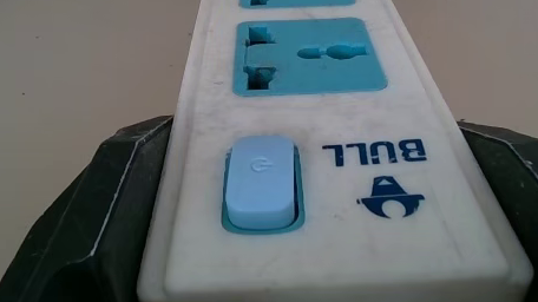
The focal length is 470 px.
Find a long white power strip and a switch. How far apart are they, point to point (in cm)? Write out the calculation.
Long white power strip: pixel (354, 223), depth ≈ 6.9 cm
Switch: pixel (260, 194), depth ≈ 7.0 cm
Offset in the image plane ≈ 1.5 cm
Depth offset = 7.0 - 6.9 = 0.1 cm
Total distance = √(offset in the image plane² + depth offset²) = √(1.5² + 0.1²) = 1.5 cm
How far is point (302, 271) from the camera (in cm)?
6.4
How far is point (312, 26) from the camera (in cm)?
12.0
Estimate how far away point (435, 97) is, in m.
0.094
